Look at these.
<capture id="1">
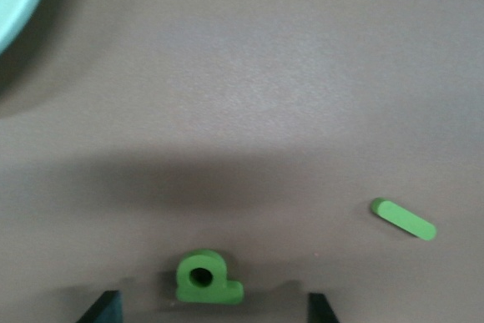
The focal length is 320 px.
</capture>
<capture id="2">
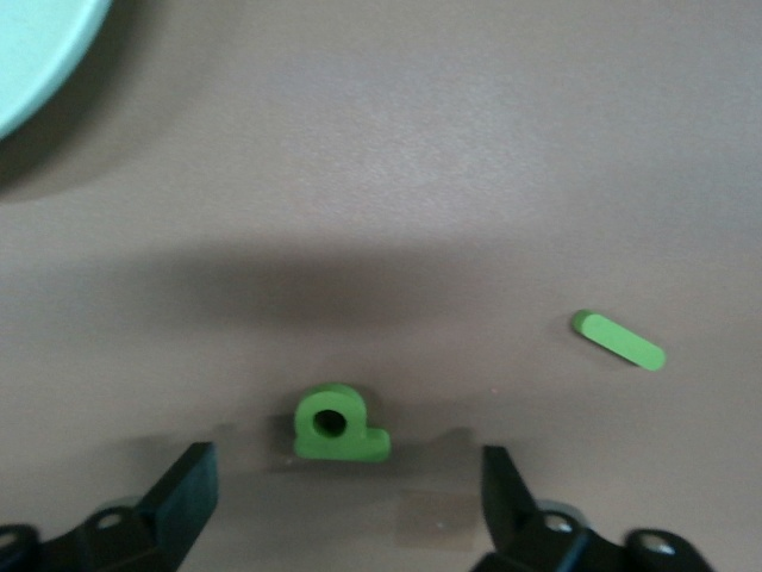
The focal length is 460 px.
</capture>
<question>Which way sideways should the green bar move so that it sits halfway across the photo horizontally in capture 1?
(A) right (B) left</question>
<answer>B</answer>
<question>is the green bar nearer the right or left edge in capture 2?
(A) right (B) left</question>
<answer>A</answer>
